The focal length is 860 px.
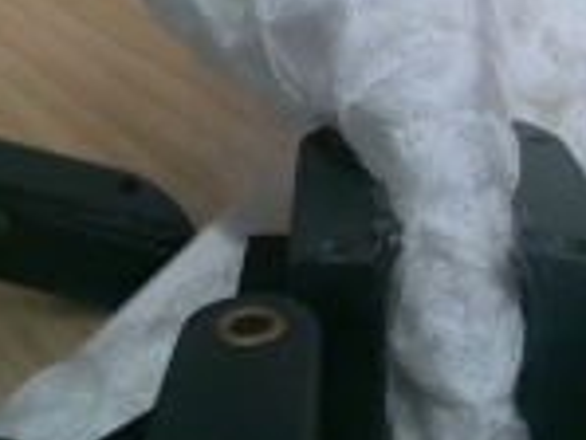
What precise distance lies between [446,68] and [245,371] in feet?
0.124

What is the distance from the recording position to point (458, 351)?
0.079m

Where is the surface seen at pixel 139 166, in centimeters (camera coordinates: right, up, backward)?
(-2.7, 1.0, -15.5)

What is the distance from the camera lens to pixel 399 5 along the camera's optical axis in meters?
0.086

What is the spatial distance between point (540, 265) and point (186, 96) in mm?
99

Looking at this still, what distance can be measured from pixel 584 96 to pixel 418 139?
0.042 meters

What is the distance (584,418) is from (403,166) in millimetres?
29

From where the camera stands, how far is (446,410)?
8.0 cm

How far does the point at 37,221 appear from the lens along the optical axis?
0.118 meters

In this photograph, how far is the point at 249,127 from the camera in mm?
154

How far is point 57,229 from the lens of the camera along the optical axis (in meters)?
0.106

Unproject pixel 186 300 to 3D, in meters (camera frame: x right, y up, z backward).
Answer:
(-0.012, -0.009, -0.100)

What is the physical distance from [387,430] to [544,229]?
0.95 inches

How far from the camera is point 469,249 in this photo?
81mm

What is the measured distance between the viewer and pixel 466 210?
0.269 ft

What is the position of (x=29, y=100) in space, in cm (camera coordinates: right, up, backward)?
(-5.1, 2.4, -16.9)

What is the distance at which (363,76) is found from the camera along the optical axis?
0.085 metres

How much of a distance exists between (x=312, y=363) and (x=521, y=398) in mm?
24
